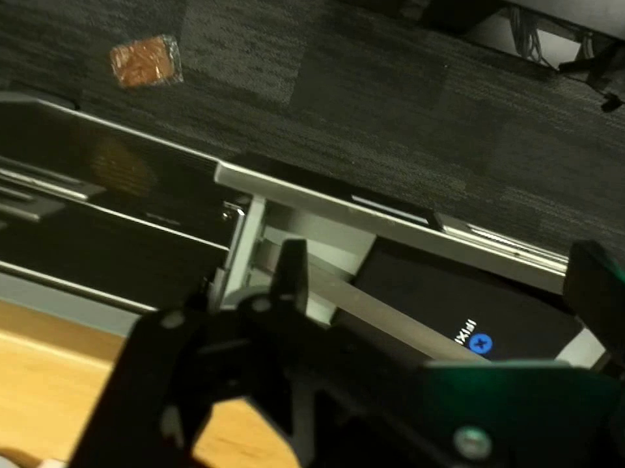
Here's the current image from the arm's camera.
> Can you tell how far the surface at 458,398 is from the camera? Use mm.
Roughly 77 mm.
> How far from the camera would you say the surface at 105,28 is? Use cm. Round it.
Roughly 139 cm.
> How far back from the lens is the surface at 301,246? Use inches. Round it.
Roughly 6 in.
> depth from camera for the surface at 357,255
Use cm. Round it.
Roughly 46 cm.
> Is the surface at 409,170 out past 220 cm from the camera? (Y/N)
N.
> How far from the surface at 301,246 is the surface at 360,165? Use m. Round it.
Roughly 1.25 m.
